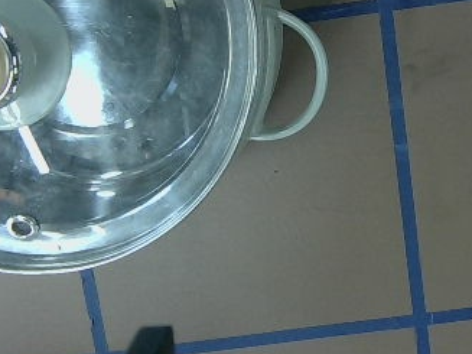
Input: Is the lid at <84, 61> inside 40 cm of the manipulator's finger tips?
Output: Yes
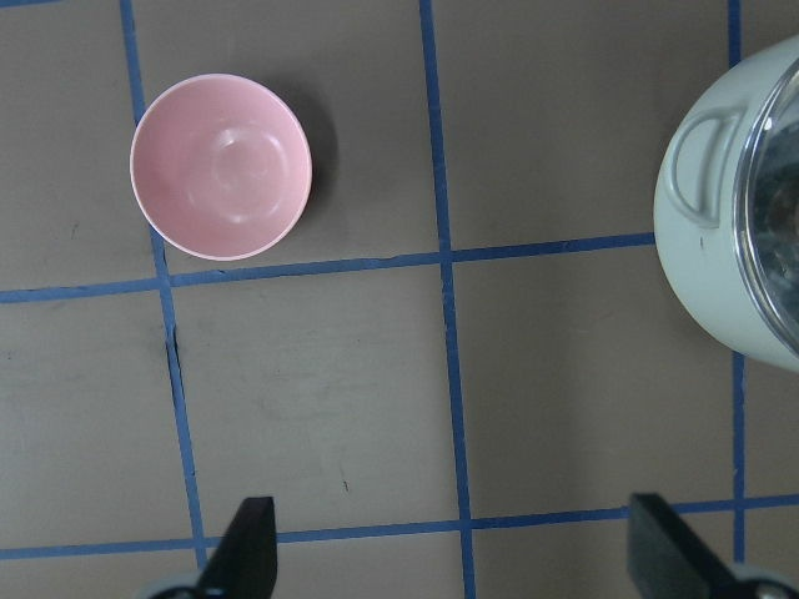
Input: Is the pink bowl at <220, 155> inside 100 cm of the manipulator's finger tips?
Output: Yes
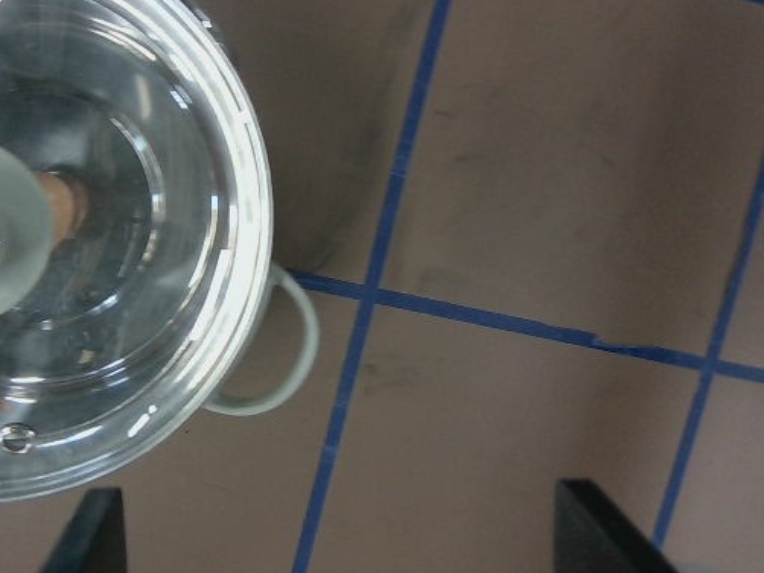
Input: Is the lid at <31, 186> inside 19 cm of the manipulator's finger tips?
Output: Yes
